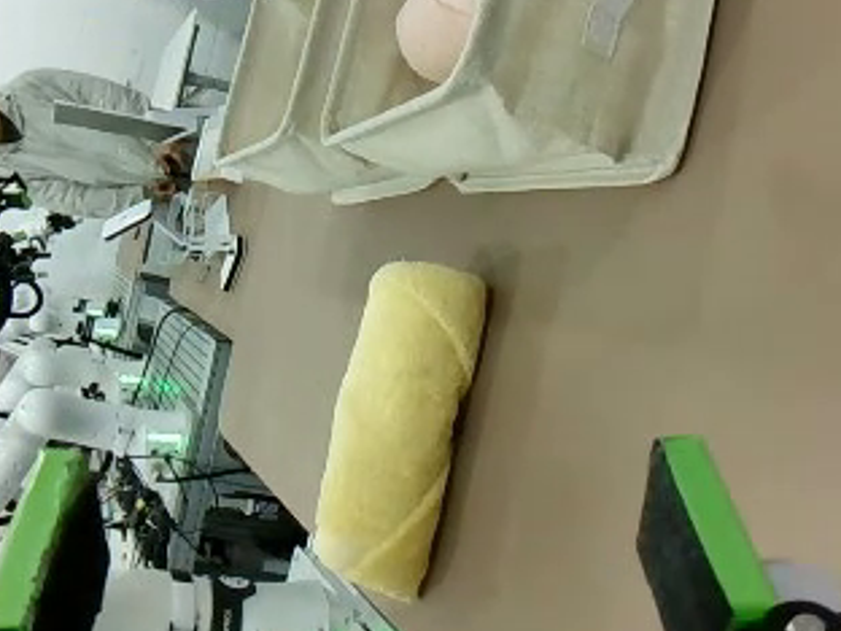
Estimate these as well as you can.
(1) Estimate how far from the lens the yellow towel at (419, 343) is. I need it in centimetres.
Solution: 61.2
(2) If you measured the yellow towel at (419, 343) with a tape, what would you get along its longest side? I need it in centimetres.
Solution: 21.1
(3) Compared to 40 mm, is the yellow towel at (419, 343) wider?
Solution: yep
